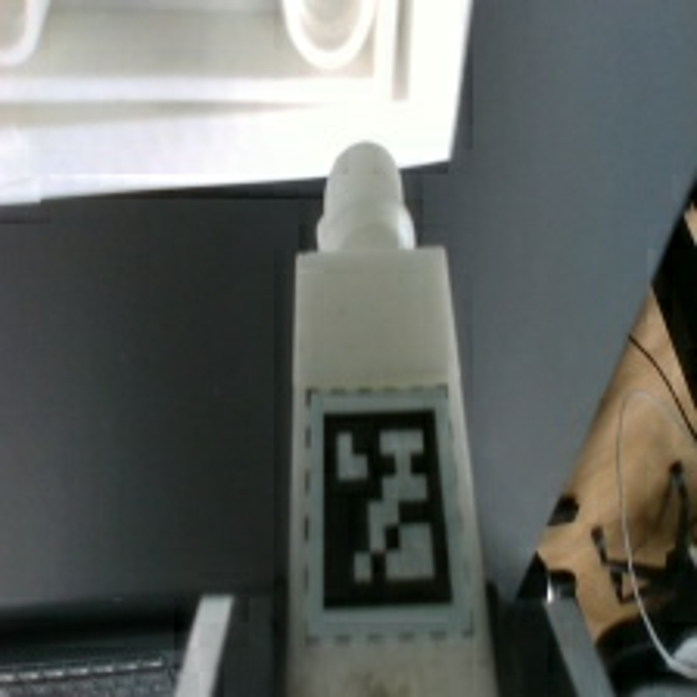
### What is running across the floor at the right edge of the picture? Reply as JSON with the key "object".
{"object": "cables"}

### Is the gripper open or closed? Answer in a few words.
It's hard to tell.

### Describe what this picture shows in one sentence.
A pale tool or arm with a black-and-white square-patterned marker and a rounded white tip reaches over a dark grey surface toward a bright white object, with a wooden floor and cables at the right.

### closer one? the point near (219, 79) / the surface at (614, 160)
The point near (219, 79).

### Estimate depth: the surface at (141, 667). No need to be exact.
The depth is 47 centimetres.

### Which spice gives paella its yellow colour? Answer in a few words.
Saffron

